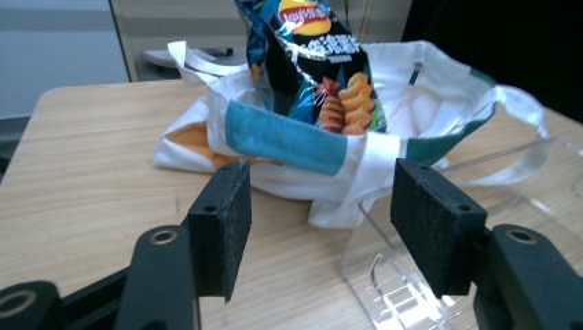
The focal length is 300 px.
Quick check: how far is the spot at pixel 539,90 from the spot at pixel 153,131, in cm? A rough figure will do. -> 140 cm
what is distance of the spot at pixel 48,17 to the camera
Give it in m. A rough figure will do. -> 1.08 m
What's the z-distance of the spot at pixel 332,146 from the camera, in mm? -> 205 mm
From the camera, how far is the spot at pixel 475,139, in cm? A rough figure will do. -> 44 cm
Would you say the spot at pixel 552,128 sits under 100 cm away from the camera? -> yes
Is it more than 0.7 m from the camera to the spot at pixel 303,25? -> no
